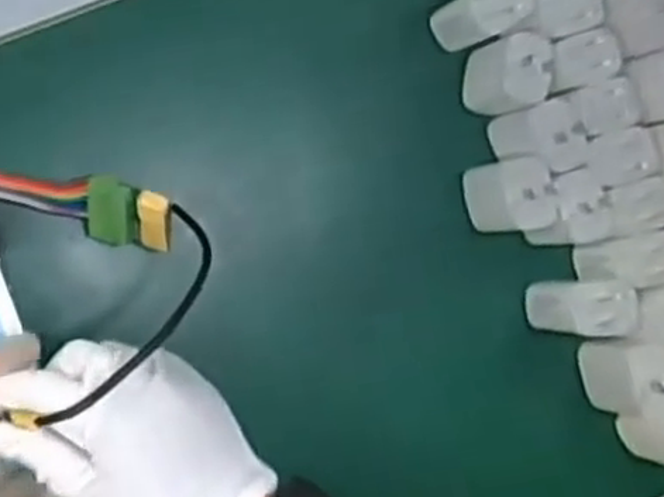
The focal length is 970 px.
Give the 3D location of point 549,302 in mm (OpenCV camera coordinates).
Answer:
(119, 29, 610)

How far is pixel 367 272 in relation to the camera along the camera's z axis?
60.4 cm

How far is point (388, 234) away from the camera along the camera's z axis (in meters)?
0.610

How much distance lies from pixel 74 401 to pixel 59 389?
1.1cm

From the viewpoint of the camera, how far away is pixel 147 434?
41.7cm

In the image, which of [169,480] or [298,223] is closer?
[169,480]

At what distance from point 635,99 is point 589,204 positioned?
7.7cm

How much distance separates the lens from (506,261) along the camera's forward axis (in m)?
0.629

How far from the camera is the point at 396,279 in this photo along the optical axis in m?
0.607

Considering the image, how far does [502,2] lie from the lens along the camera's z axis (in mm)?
574

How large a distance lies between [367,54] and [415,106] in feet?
0.142

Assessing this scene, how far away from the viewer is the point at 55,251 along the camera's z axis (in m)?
0.534

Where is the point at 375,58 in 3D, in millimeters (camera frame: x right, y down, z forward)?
(26, -118, 617)

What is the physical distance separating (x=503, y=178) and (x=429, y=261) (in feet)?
0.220

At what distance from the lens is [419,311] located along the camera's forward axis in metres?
0.608

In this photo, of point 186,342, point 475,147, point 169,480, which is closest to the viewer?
point 169,480

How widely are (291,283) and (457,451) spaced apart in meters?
0.133

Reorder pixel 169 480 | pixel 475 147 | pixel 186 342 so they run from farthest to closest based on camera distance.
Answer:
pixel 475 147 → pixel 186 342 → pixel 169 480

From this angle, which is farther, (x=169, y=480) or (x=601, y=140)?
(x=601, y=140)

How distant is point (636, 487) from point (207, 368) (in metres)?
0.260

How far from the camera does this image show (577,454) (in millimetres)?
636

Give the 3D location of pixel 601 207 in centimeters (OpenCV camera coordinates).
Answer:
(14.2, -2.5, 58.4)
